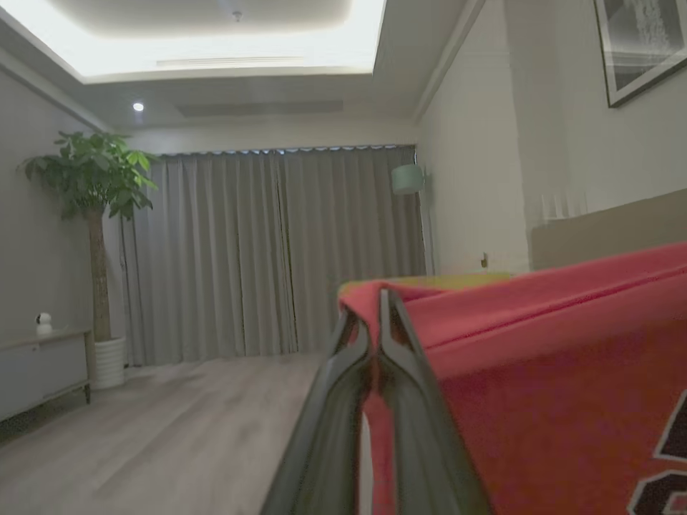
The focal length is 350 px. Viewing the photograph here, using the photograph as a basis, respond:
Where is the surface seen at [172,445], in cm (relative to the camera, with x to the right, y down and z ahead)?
(-78.7, 87.0, 160.8)

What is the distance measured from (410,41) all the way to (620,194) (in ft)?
6.245

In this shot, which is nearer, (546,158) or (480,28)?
(546,158)

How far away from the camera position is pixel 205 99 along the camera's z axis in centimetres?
321.6

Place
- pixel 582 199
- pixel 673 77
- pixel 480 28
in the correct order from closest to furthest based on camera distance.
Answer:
pixel 673 77, pixel 582 199, pixel 480 28

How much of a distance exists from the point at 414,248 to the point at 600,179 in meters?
2.146

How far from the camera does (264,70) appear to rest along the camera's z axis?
9.453ft

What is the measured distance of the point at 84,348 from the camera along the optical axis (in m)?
2.380

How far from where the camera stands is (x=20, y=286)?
7.488ft

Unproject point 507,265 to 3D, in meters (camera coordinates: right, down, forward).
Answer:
(0.929, 0.045, 1.912)

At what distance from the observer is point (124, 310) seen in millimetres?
3414

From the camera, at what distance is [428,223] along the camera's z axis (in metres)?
3.457

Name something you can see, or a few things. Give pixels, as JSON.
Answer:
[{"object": "garment", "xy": [594, 373]}]

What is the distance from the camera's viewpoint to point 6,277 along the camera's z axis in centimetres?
219.1

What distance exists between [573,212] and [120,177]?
3103mm

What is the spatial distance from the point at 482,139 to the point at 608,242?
1166 mm

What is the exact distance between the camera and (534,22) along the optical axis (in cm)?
180.5

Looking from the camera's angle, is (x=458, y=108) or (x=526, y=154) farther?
(x=458, y=108)
